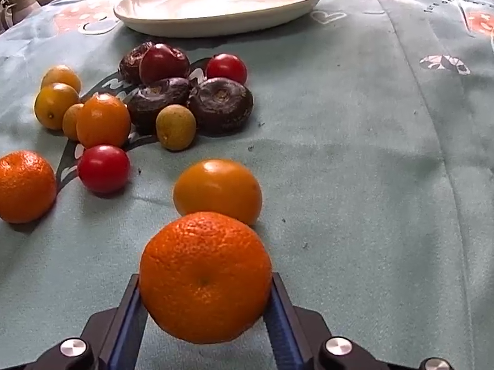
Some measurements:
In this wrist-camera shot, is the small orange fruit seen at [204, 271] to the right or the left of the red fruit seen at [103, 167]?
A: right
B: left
A
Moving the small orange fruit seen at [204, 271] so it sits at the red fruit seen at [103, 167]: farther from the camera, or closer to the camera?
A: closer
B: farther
B
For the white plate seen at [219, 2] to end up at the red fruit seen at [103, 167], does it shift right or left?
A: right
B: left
B
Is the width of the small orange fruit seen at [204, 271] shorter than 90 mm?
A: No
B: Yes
B
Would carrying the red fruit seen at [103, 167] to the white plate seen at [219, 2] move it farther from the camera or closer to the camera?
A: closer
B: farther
B
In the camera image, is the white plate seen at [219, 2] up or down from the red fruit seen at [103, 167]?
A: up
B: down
A
